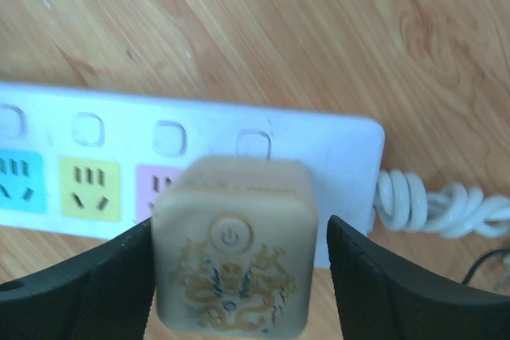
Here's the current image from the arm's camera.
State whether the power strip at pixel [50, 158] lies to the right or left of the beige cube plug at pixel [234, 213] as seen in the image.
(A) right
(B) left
(B)
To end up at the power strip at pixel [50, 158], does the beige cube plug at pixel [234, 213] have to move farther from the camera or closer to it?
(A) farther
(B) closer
(A)
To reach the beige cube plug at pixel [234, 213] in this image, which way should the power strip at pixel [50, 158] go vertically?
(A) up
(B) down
(B)
